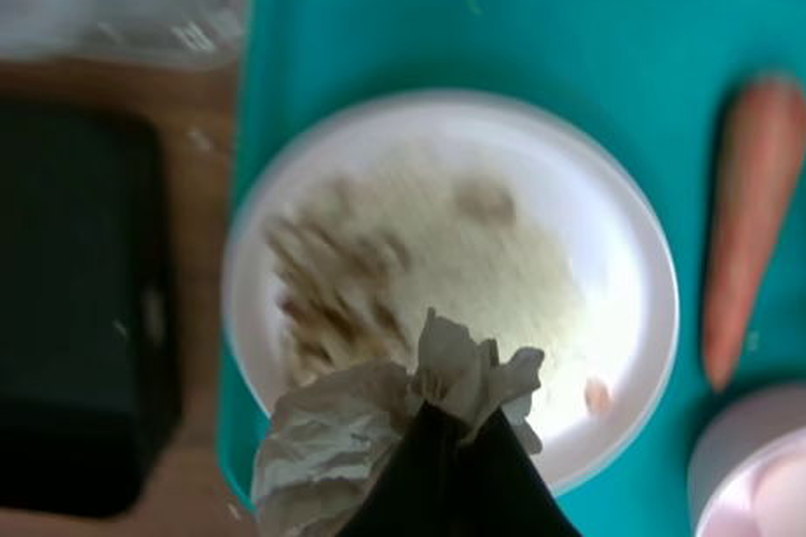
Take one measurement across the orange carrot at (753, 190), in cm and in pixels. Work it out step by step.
True span ≈ 13.1 cm
Endpoints: (714, 389), (777, 75)
Span in pixels = √((777 - 714)² + (389 - 75)²) = 320 px
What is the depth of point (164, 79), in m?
0.23
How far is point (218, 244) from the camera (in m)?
0.26
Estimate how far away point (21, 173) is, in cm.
25.0
